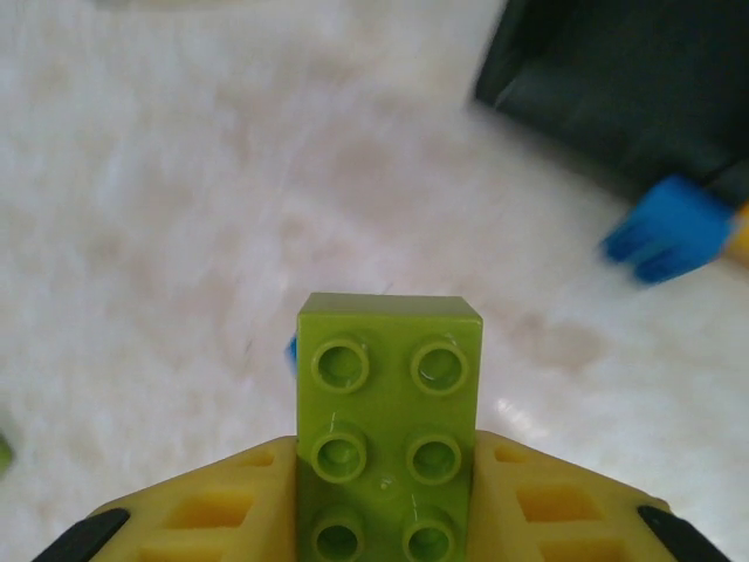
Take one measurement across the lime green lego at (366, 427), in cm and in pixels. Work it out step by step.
Real size: about 3.1 cm
Edge pixels: (297, 427), (474, 427)
Size in the image = 474 - 297 = 177 px
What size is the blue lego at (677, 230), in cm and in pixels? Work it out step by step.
Real size: about 4.4 cm
Edge pixels: (635, 276), (709, 196)
Size in the image = sqrt((709 - 635)^2 + (276 - 196)^2) = 109 px
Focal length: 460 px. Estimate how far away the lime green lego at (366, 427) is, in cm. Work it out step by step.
Distance = focal length * real size / size in the image = 460 * 3.1 / 177 = 8.1 cm
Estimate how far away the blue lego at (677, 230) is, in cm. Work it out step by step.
Distance = focal length * real size / size in the image = 460 * 4.4 / 109 = 18.6 cm
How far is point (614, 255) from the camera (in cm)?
21.1
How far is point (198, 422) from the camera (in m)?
0.241
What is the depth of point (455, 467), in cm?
7.9
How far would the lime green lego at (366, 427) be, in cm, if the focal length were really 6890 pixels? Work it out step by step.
Distance = focal length * real size / size in the image = 6890 * 3.1 / 177 = 120.7 cm
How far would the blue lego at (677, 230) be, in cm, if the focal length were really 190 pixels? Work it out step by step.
Distance = focal length * real size / size in the image = 190 * 4.4 / 109 = 7.7 cm
